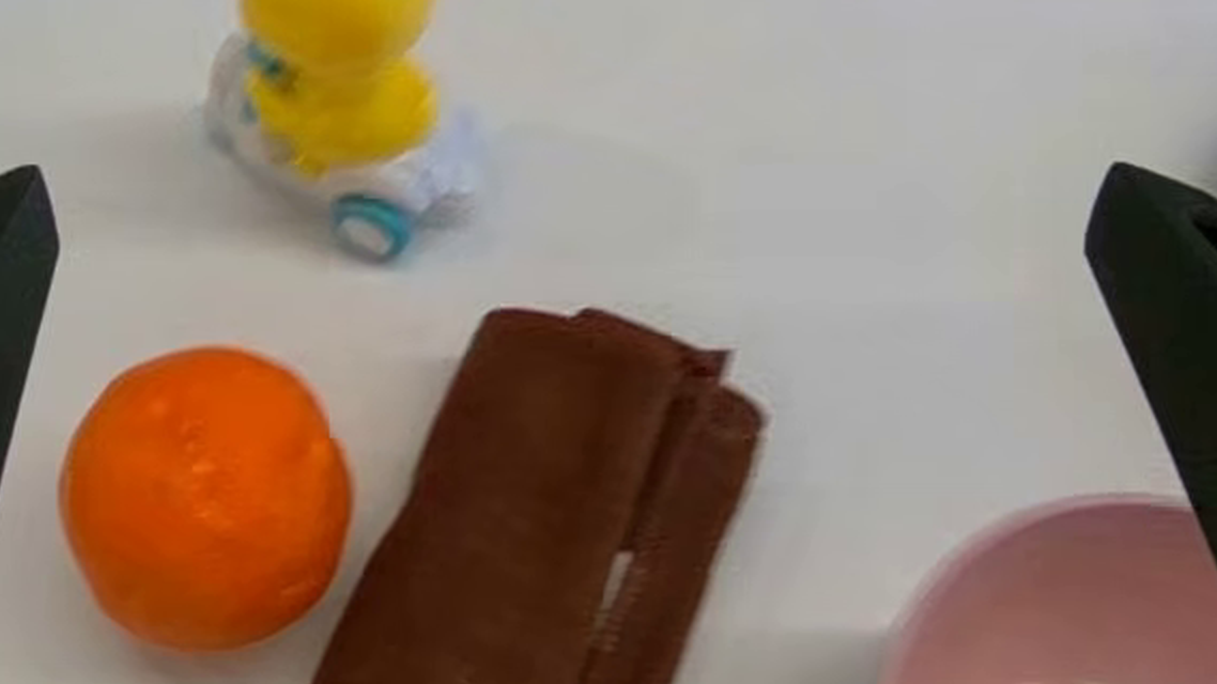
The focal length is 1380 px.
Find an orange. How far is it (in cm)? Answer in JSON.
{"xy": [206, 499], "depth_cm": 32.8}
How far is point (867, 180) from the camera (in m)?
0.475
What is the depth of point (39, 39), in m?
0.493
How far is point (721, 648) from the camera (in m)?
0.383
